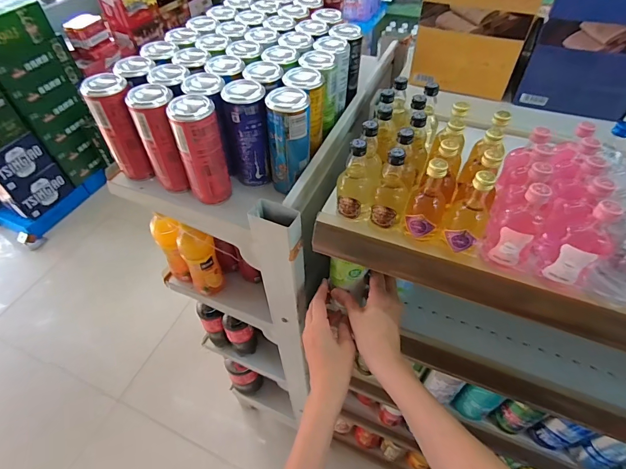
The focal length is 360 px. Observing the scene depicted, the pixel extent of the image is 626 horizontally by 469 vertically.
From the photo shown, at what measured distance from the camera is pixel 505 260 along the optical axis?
369mm

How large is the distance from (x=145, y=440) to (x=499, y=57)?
1.639 m

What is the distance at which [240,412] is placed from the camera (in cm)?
138.6

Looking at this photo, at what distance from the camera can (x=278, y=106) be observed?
1.441 ft

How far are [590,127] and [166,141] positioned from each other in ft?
1.652

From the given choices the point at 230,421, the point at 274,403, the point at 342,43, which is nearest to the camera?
the point at 342,43

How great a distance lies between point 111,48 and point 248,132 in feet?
7.135

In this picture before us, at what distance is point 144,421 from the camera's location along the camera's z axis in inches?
55.21

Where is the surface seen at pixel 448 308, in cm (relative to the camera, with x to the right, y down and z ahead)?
(21.5, 11.8, 57.1)

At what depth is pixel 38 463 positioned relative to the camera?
4.062ft

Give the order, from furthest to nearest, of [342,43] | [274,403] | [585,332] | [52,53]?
[52,53] > [274,403] > [342,43] > [585,332]

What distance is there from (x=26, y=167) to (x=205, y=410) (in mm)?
1583

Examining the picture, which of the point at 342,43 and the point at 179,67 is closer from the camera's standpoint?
the point at 179,67

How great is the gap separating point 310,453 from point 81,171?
227.1 centimetres

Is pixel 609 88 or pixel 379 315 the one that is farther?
pixel 609 88

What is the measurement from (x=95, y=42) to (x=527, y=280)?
2.566 meters

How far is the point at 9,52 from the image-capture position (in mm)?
1687

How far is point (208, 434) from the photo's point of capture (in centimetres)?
140.7

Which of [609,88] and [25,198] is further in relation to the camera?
[25,198]

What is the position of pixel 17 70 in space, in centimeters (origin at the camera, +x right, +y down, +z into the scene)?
(-142.5, -79.0, 172.6)

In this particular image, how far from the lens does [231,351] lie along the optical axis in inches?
38.50

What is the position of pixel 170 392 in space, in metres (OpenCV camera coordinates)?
(-0.577, 0.641, 1.451)

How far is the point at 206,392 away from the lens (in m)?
1.459
